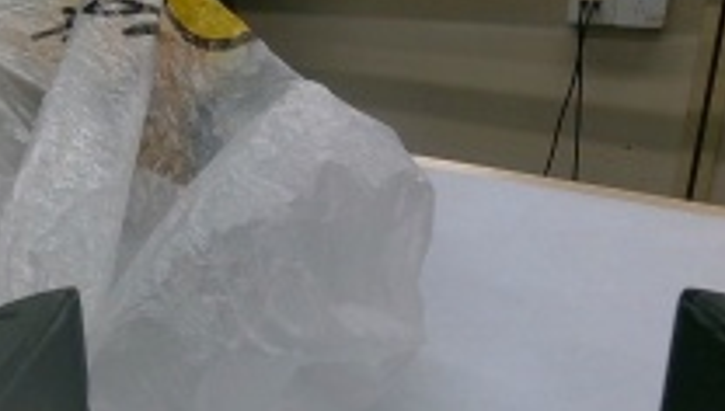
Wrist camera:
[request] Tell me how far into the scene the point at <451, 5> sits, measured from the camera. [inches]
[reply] 65.0 in
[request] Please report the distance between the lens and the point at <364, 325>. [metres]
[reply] 0.226 m
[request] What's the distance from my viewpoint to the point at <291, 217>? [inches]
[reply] 8.2 in
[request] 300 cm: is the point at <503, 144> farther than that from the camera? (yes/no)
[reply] No
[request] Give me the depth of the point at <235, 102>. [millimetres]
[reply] 309 mm
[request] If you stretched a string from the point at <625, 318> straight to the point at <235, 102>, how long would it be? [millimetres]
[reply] 203 mm
